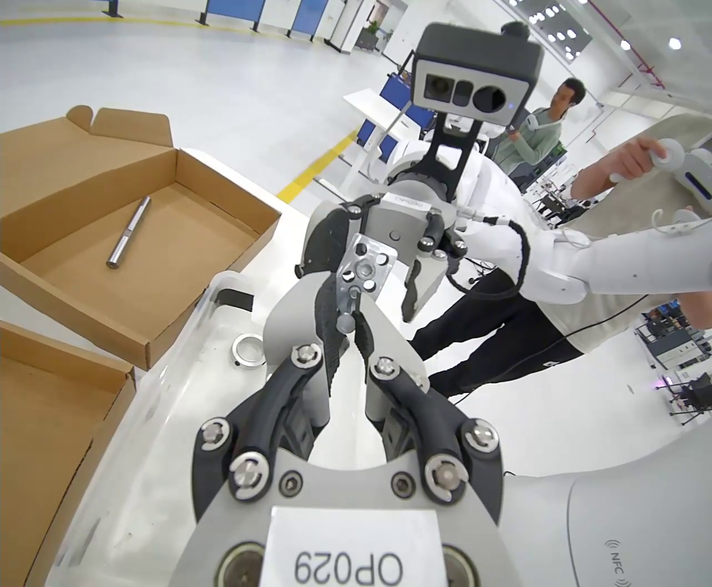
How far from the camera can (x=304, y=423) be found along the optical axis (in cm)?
8.8

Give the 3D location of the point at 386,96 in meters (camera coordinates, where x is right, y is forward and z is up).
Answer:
(0.390, 2.478, 1.944)

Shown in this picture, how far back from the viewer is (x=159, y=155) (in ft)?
1.387

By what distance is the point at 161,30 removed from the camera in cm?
243.5

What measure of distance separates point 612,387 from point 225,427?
425.6cm

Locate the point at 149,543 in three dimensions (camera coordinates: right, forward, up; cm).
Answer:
(-17.1, 21.1, -21.4)

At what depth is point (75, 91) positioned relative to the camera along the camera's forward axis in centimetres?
140.9

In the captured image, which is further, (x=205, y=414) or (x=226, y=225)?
(x=226, y=225)

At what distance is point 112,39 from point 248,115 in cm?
127.3

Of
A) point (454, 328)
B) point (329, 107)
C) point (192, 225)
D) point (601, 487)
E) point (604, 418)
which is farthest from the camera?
point (329, 107)

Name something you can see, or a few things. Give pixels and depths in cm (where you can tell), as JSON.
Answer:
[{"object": "tray", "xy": [183, 412], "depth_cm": 28.6}, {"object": "square drilled flange", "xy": [364, 272], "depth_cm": 13.2}, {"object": "rod", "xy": [129, 232], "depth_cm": 36.9}, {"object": "ring", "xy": [247, 350]}]

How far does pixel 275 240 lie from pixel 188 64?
2976 millimetres

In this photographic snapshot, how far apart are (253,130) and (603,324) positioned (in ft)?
8.273

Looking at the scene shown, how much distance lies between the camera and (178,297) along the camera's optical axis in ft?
1.180

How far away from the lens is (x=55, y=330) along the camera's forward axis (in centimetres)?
26.7

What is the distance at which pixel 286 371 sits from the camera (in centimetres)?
8.4

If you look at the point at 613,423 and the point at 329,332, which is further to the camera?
the point at 613,423

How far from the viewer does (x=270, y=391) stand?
0.256 feet
